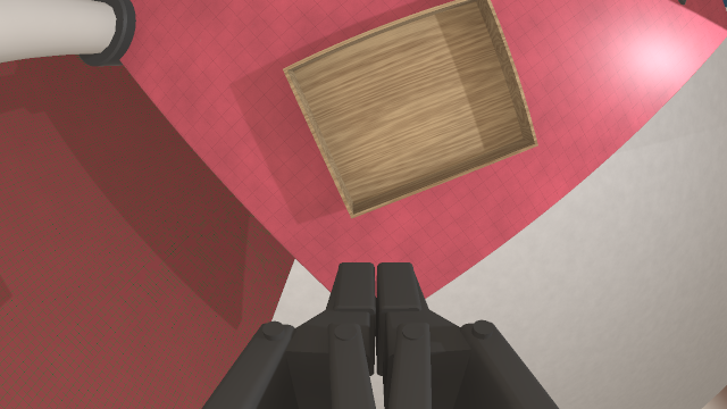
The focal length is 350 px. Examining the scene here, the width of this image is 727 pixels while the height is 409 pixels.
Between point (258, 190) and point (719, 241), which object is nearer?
point (258, 190)

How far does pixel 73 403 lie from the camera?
269 millimetres

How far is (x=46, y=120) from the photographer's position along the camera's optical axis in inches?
18.15

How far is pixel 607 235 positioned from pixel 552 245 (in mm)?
291

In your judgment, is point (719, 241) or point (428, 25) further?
point (719, 241)

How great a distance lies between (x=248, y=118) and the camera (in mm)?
331

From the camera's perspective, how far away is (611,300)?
1360 mm

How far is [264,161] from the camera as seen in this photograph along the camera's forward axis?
1.139ft

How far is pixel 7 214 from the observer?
31.7cm

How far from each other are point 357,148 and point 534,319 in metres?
1.433

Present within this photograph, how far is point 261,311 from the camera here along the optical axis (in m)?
0.725

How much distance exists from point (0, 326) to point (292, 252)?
407mm

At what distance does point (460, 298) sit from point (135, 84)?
1389 millimetres

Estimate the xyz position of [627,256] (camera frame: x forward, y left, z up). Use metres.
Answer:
(1.272, -1.233, -0.241)

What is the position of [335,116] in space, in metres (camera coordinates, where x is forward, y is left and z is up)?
(0.327, 0.027, 0.085)

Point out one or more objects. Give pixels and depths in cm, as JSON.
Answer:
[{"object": "tray", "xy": [414, 103], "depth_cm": 32.2}]

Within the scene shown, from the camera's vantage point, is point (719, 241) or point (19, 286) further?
point (719, 241)

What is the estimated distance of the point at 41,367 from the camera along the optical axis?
0.260 metres
